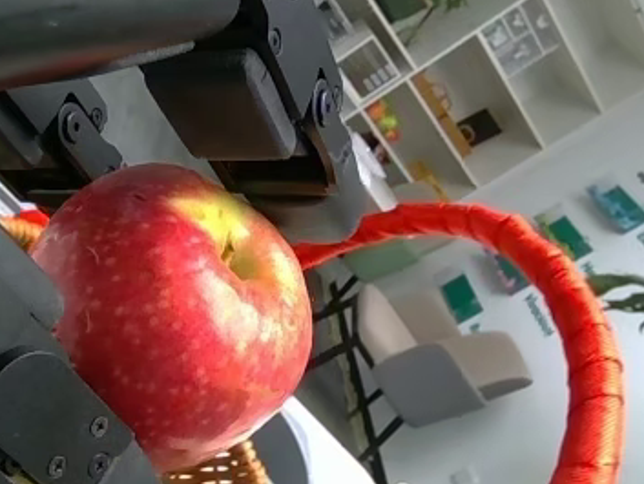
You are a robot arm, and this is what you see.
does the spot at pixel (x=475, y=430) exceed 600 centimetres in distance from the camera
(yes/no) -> no
